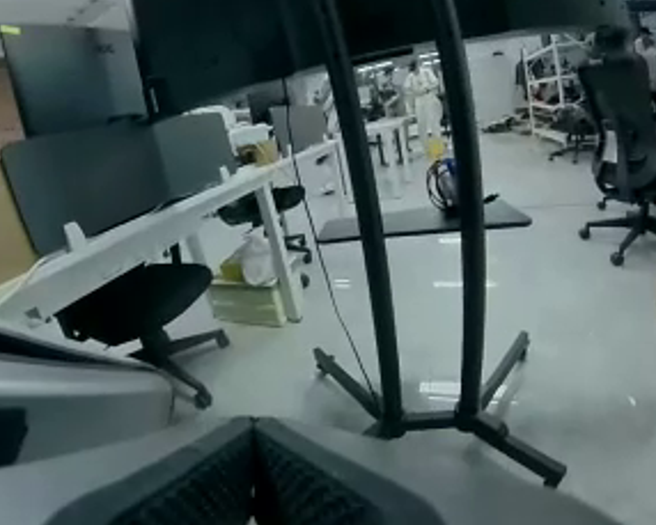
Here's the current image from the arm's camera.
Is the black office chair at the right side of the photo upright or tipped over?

The black office chair on the right is upright.

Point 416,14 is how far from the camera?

Its depth is about 58.9 cm.

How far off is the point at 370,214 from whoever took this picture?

Roughly 67.6 cm from the viewpoint.

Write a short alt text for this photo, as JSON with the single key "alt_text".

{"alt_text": "An office-like workspace with white desks, black swivel chairs and a black wheeled stand on a pale floor."}

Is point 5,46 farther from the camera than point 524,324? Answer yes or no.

no

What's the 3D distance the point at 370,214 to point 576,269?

It's about 151.9 cm.

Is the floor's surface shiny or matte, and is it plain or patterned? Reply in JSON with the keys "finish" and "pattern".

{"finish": "shiny", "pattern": "plain"}

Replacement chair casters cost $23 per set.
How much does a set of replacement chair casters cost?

A set of replacement chair casters costs $23.

